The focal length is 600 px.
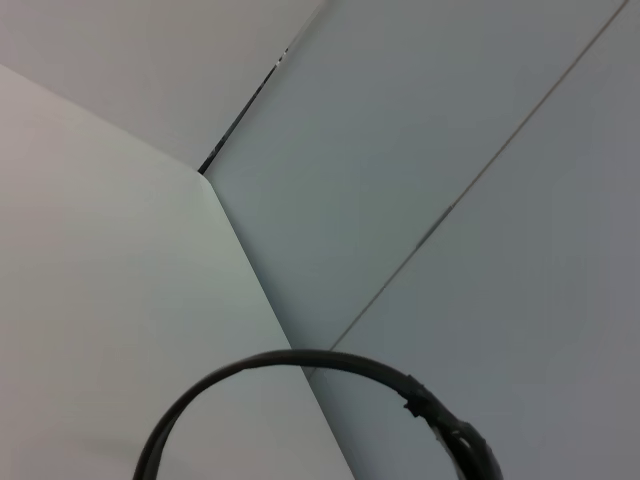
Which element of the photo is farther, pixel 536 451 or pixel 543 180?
pixel 543 180

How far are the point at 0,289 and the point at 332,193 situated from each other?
34.1 centimetres

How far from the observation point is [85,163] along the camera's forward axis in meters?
0.605

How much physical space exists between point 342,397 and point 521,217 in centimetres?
21.3

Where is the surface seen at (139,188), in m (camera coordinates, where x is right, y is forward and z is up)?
(-0.199, 0.645, 0.056)

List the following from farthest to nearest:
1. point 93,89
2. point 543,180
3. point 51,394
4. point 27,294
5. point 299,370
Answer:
point 93,89 > point 299,370 > point 543,180 > point 27,294 > point 51,394

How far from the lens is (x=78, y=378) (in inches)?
13.96

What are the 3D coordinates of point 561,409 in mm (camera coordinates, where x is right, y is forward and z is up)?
(148, 386, -106)

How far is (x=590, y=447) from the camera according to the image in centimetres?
36.4

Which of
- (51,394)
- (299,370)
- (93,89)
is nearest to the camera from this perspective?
(51,394)

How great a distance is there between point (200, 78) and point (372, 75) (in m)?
0.235

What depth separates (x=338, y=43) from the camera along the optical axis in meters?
0.722

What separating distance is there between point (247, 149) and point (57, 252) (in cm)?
37.9

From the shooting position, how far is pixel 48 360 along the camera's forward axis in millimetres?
350

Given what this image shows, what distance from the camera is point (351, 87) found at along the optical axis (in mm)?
674

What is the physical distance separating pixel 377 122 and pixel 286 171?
5.39 inches

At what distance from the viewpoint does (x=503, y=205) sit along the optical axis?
47.6 centimetres

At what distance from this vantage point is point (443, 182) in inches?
20.83

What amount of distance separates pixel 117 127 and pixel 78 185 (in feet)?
0.722

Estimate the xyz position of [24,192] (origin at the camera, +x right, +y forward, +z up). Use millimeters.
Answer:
(-238, 482, 39)

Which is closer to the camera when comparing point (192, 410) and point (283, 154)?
point (192, 410)

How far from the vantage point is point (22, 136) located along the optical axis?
21.99 inches
